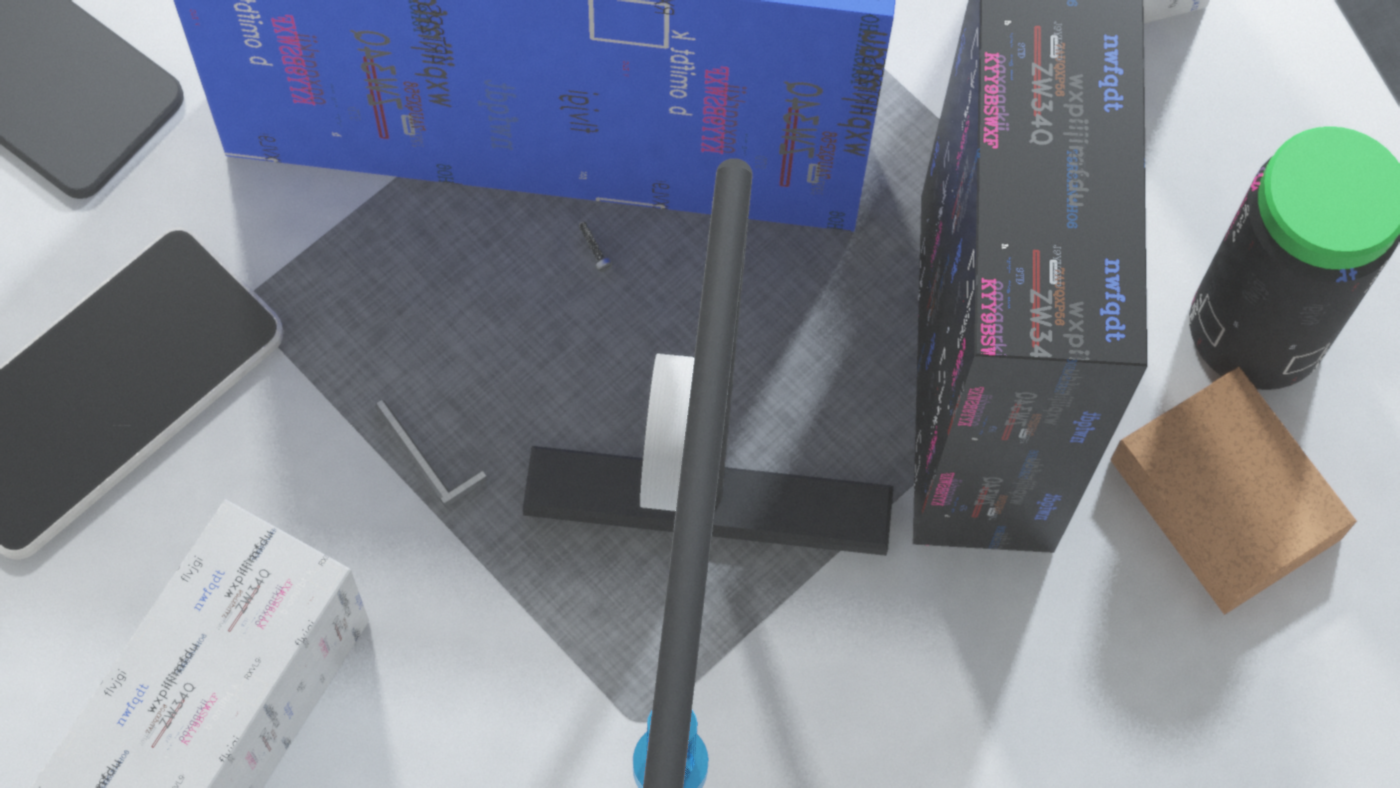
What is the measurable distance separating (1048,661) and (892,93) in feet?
0.926

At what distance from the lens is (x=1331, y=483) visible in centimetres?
110.8

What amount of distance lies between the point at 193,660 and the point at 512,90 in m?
0.274

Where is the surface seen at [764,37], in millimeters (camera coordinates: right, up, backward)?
(26, 142, -993)

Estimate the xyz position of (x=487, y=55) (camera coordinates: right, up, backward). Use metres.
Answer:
(-0.088, 0.141, -1.034)

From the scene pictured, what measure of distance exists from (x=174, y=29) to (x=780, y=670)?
421 mm

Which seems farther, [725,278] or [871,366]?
[871,366]

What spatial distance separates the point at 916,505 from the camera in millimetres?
1084

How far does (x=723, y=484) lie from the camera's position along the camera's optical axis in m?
1.088

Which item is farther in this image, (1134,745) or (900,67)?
(900,67)

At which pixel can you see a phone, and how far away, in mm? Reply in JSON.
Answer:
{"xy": [120, 381], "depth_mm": 1103}

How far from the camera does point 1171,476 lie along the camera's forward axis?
1080 millimetres

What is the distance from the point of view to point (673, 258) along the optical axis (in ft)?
3.743

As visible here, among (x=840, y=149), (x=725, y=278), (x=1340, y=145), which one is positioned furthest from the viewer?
(x=840, y=149)

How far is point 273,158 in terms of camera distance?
115.0 centimetres

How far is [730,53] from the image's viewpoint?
1.008 metres

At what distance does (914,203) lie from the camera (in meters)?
1.154

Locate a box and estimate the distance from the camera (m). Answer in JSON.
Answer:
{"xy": [1232, 490], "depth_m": 1.078}

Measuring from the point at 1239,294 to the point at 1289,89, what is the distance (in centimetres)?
17.0
